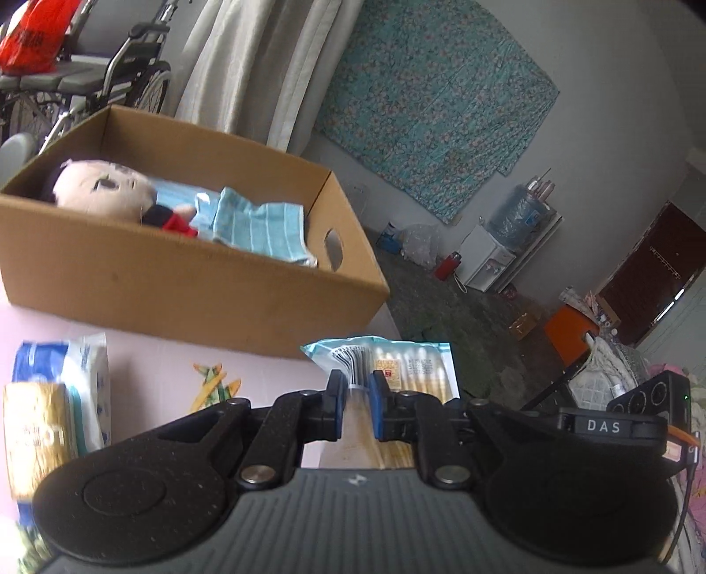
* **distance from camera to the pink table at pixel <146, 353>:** 25.7cm
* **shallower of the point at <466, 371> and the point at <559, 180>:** the point at <466, 371>
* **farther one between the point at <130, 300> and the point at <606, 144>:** the point at <606, 144>
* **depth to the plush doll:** 21.3cm
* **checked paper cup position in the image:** not in this picture
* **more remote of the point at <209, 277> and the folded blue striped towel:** the folded blue striped towel
